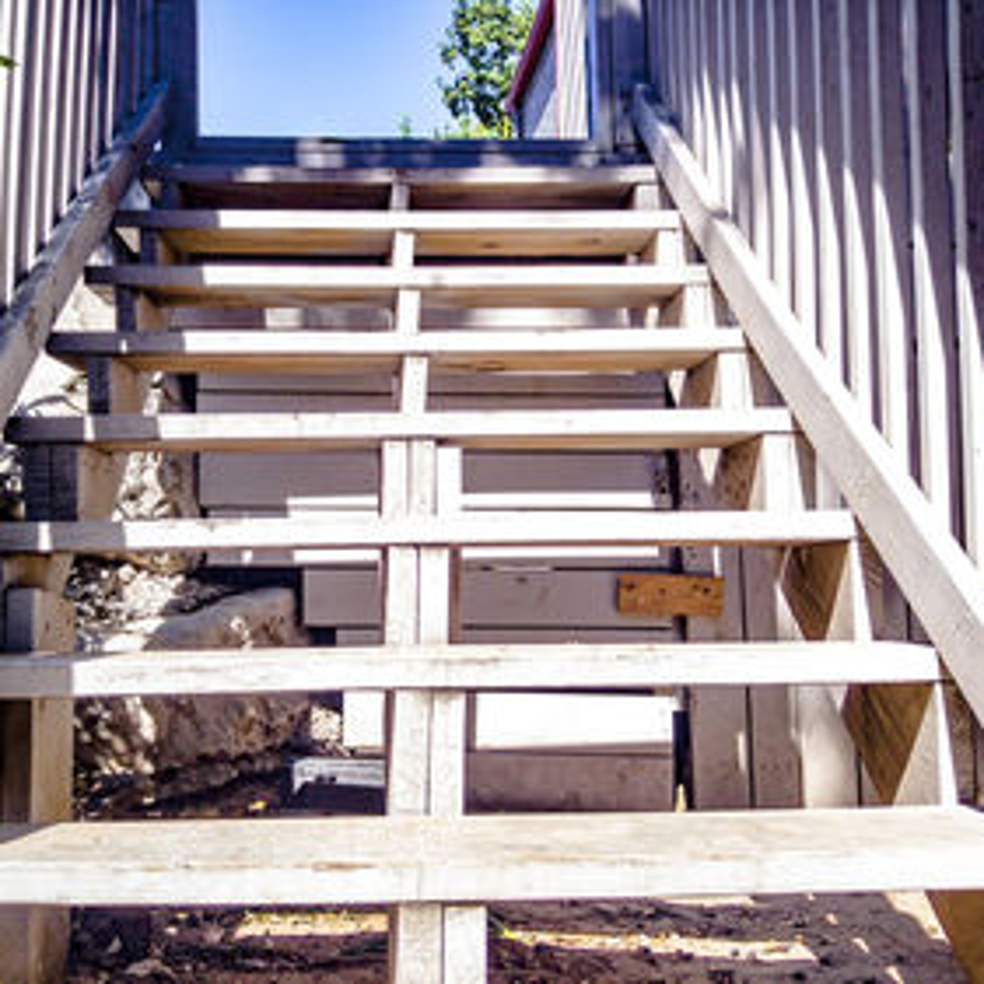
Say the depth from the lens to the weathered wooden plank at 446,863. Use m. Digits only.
1.224
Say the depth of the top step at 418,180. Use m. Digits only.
2.768
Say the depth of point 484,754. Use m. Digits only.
2.840
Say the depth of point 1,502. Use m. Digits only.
2.341
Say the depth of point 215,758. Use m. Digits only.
2.423
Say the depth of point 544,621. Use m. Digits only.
2.896
